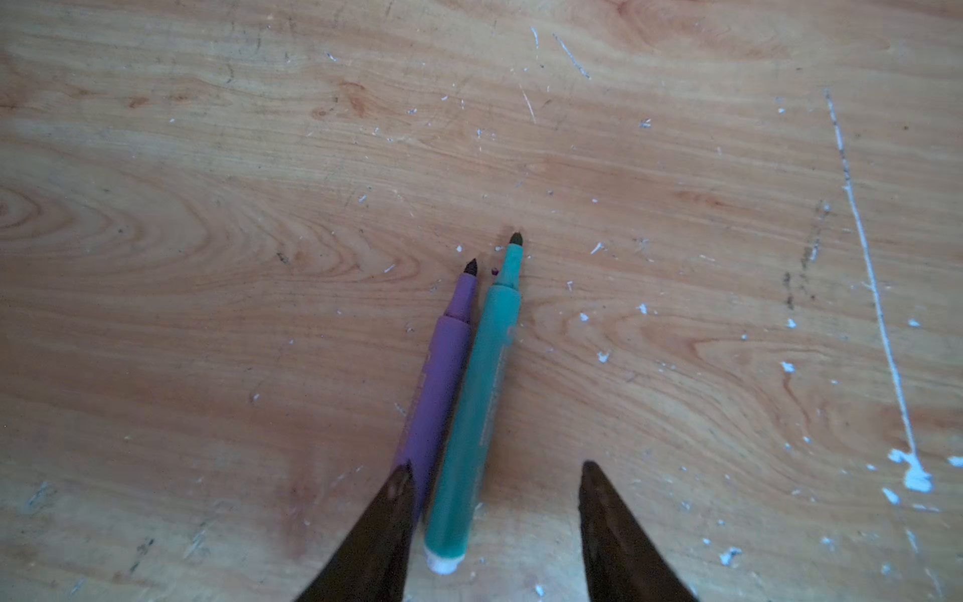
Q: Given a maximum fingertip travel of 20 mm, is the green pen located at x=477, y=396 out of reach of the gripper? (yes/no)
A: Yes.
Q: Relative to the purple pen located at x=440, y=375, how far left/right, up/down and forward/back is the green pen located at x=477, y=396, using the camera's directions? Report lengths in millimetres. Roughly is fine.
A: right by 15 / down by 7 / back by 3
